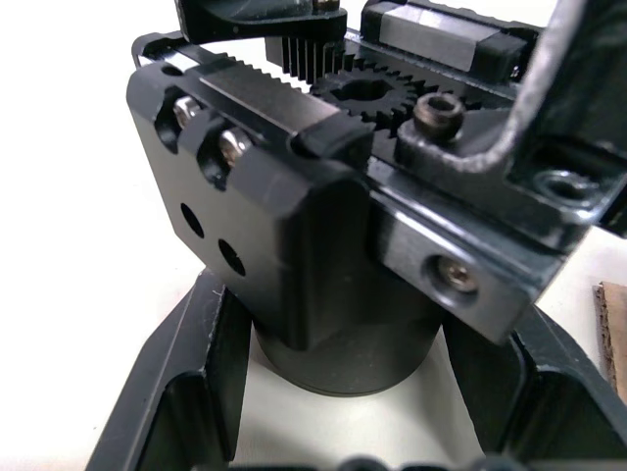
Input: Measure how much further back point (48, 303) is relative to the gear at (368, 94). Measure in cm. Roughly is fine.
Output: 4
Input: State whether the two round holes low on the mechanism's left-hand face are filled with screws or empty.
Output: Both of those holes look empty.
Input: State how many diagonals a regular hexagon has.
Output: A regular hexagon has nine diagonals.
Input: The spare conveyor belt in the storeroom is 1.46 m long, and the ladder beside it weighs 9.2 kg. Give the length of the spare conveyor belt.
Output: 1.46 m
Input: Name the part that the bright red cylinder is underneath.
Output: The cylinder is black, not red; it's under the gripper-like mechanism.
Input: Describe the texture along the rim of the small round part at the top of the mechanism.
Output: Its rim is lined with evenly spaced teeth.
